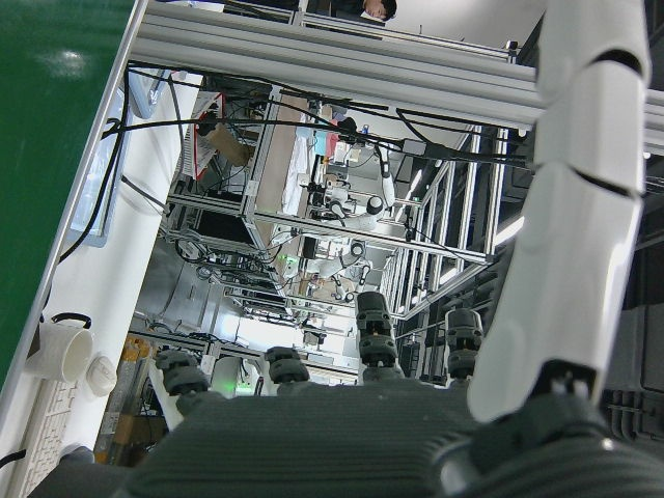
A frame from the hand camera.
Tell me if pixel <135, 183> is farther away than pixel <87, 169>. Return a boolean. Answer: True
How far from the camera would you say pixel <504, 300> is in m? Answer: 0.091 m
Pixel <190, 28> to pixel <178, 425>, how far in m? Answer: 0.533 m
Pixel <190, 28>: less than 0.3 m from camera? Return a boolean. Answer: False
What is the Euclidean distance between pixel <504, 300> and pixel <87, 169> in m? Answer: 0.339 m
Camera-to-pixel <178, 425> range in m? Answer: 0.095 m
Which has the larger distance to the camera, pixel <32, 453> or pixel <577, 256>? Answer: Pixel <32, 453>
